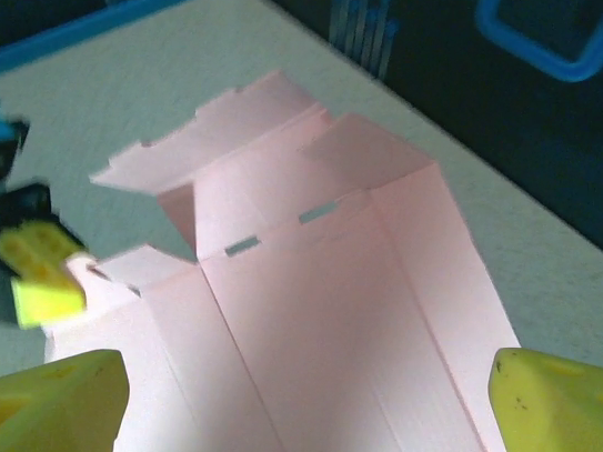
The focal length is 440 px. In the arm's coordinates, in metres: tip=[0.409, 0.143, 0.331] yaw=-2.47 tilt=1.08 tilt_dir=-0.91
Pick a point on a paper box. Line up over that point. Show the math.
Paper box: pixel (329, 335)
Where the gripper would land: below the image
Gap right in the image: about 0.012 m
Gap up in the image: about 0.044 m
Image right, in the arm's axes = (cos(yaw), sin(yaw)) = (cos(-2.47), sin(-2.47)) = (-0.783, -0.622)
Image up, in the arm's axes = (-sin(yaw), cos(yaw)) = (0.622, -0.783)
Move = gap right * image right + gap up * image up = 0.012 * (-0.783, -0.622) + 0.044 * (0.622, -0.783) = (0.018, -0.042) m
Goal = tip + move = (0.409, 0.143) + (0.018, -0.042) = (0.427, 0.101) m
Distance to move = sqrt(0.018^2 + (-0.042)^2) = 0.046 m
Lined up to begin with (within 0.02 m)? 0.046 >= 0.02, so no
